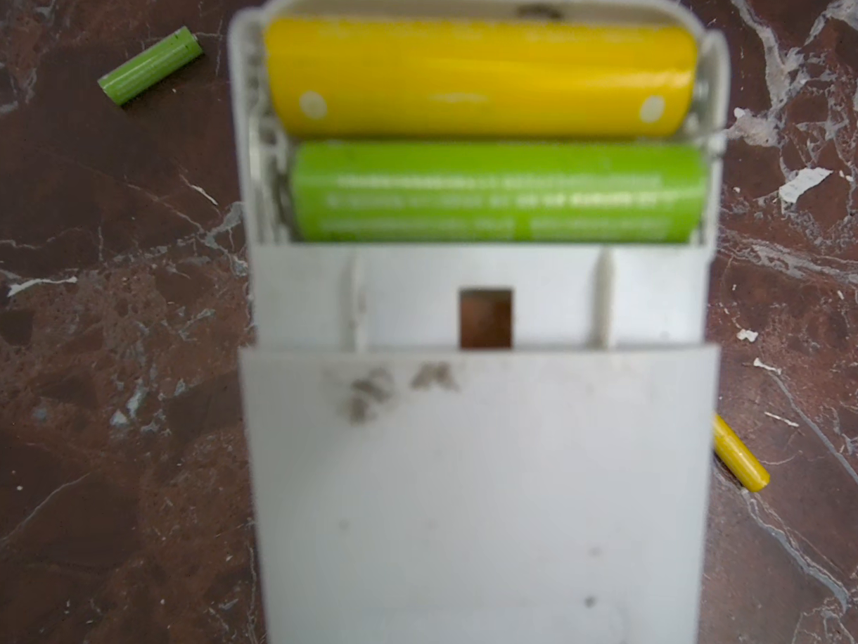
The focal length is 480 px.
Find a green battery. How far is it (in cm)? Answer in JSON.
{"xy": [174, 52], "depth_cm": 20.4}
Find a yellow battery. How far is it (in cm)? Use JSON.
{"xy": [362, 75], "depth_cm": 4.7}
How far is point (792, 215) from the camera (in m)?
0.215
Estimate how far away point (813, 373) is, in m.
0.205
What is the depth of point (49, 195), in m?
0.201
